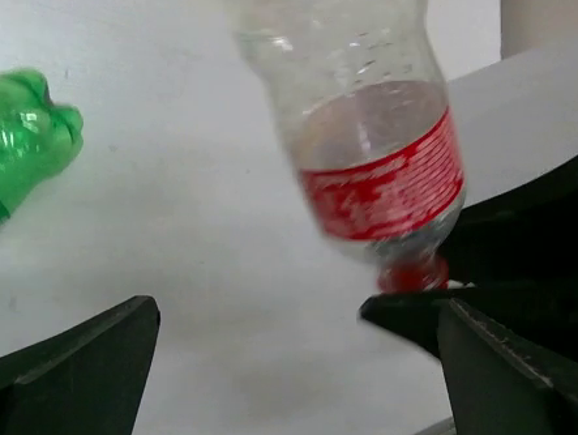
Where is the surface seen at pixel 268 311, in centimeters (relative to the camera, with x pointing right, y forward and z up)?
(-1.8, 44.6, -8.3)

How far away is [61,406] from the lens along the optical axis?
9.7 centimetres

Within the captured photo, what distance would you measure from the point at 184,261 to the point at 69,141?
131mm

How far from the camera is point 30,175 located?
28.1 centimetres

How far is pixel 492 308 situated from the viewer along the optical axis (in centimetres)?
20.0

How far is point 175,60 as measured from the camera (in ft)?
1.299

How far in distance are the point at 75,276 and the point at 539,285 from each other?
281mm

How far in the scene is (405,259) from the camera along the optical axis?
20.4 cm

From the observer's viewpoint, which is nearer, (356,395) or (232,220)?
(232,220)

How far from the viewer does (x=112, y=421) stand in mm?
119

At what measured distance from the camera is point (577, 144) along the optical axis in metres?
0.370

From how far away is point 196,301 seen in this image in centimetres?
40.0

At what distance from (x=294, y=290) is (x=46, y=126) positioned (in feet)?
0.833

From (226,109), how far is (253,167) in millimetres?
53

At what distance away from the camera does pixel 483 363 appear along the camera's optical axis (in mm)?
105

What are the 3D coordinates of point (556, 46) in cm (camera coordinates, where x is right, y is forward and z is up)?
(21.4, 40.6, 13.7)

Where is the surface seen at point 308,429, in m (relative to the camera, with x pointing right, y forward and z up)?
(0.019, 0.473, -0.201)

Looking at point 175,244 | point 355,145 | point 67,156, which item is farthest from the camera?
point 175,244

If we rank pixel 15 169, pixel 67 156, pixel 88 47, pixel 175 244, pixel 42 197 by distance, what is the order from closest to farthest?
pixel 15 169, pixel 67 156, pixel 42 197, pixel 88 47, pixel 175 244

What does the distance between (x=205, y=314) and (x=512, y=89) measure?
31.5 centimetres

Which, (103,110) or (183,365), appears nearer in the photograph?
(103,110)

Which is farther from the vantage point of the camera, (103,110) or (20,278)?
(103,110)
